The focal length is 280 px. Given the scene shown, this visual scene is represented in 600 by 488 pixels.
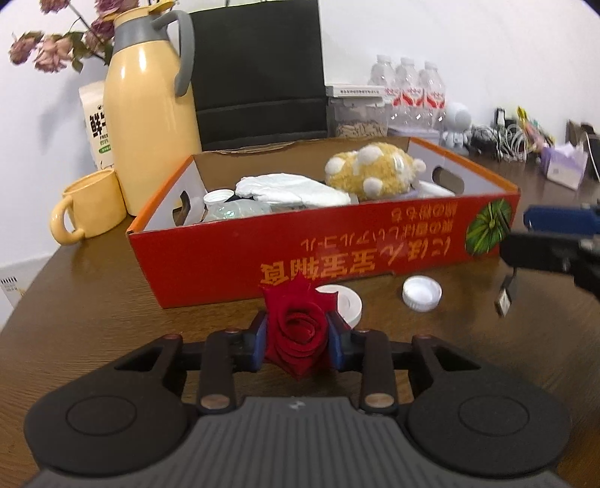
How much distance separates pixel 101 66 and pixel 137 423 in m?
0.714

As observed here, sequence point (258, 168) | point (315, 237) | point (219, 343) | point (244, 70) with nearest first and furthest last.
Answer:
point (219, 343) → point (315, 237) → point (258, 168) → point (244, 70)

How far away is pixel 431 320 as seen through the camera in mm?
180

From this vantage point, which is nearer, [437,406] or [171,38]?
[437,406]

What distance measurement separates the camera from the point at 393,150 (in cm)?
23.5

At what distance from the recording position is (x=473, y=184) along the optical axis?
0.260 metres

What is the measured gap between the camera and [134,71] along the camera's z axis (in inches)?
10.32

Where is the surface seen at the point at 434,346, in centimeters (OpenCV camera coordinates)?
(4.8, 3.4, 8.6)

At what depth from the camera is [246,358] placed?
101 millimetres

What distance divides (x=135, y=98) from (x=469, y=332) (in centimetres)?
43.2

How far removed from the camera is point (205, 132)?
456mm

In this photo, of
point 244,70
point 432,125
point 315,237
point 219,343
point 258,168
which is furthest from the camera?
point 432,125

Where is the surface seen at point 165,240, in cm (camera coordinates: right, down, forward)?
(-8.7, -0.7, 16.9)

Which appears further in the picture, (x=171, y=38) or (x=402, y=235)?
(x=171, y=38)

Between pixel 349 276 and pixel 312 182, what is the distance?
0.101 meters

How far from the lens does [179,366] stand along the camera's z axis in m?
0.086

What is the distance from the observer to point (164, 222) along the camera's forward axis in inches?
8.83

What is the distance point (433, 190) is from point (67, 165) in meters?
0.780

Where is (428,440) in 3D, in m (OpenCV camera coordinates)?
(0.027, 0.039, 0.043)

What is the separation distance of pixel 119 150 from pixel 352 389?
392 mm

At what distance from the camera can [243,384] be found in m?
0.149

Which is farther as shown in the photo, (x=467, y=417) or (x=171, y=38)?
(x=171, y=38)

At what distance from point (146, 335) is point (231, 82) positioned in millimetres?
431
